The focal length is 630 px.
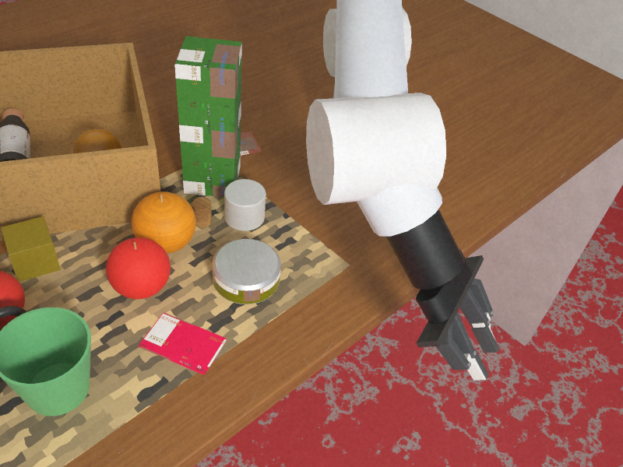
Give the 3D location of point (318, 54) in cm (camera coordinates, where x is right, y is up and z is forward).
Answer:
(1.3, 34.6, 120.6)

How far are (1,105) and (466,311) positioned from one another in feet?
2.460

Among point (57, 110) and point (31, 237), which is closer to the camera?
point (31, 237)

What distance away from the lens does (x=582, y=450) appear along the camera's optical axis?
5.187 ft

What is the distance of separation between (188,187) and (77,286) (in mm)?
210

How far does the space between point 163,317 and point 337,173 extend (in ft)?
1.149

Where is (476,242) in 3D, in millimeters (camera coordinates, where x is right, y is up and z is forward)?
(234, -13, 890)

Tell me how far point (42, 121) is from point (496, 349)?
29.88 inches

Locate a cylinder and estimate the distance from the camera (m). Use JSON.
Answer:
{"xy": [202, 212], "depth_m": 0.834}

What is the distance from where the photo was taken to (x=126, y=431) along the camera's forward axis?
64.5cm

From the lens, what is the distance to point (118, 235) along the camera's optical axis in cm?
83.1

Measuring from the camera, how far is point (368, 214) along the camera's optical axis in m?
0.548

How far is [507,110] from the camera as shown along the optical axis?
1129mm

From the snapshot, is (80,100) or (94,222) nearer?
(94,222)

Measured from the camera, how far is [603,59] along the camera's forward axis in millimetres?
1258

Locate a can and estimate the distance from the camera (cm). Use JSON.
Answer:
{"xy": [246, 271], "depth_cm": 76.3}

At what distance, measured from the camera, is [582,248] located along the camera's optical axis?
1499 millimetres

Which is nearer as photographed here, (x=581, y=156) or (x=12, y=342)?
(x=12, y=342)

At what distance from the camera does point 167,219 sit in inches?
30.18

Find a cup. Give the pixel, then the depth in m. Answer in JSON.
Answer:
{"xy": [47, 358], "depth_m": 0.676}
